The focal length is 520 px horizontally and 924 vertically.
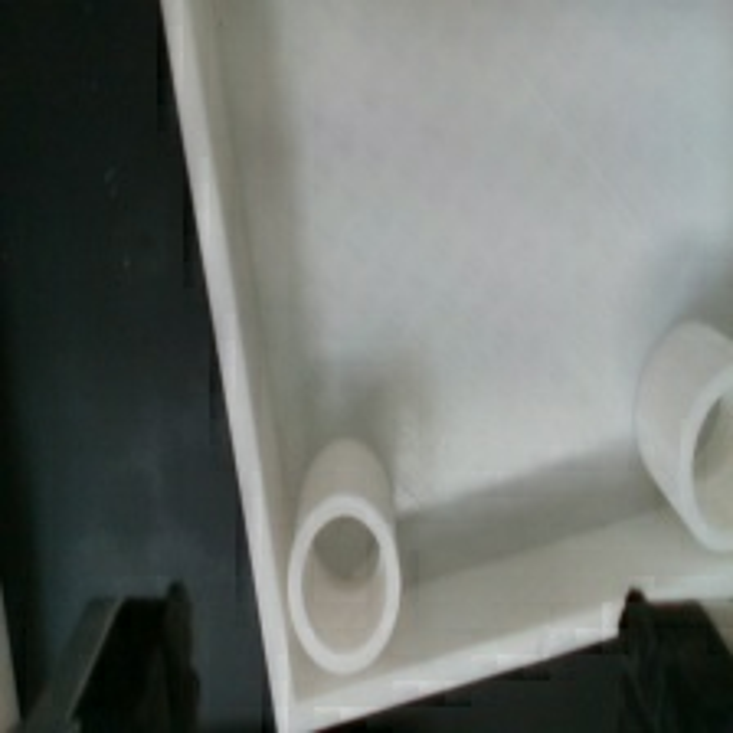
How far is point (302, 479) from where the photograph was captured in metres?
0.17

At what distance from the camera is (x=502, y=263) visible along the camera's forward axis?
16.5 cm

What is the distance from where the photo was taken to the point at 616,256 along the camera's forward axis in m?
0.17

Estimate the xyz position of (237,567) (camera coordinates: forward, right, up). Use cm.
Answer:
(18.0, -4.7, -4.1)

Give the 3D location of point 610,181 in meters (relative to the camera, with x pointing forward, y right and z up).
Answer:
(0.162, 0.074, 0.031)

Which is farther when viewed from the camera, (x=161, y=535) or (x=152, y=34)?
(x=161, y=535)

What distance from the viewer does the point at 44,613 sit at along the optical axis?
0.18 meters

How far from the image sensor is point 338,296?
16.5 cm

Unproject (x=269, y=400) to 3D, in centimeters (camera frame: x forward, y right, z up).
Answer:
(17.0, -3.3, -0.7)

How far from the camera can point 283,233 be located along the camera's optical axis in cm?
16.1

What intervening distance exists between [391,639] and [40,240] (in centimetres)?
12.9

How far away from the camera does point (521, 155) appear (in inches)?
6.29

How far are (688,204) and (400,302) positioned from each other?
0.09 metres

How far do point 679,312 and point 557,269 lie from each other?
41mm

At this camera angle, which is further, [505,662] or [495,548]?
[495,548]

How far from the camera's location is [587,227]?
0.538 ft

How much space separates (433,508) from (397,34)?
0.09 metres

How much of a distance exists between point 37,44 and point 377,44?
0.326ft

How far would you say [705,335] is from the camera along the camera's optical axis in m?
0.16

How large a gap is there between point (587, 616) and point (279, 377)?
0.10 meters

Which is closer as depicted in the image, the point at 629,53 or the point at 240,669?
the point at 629,53
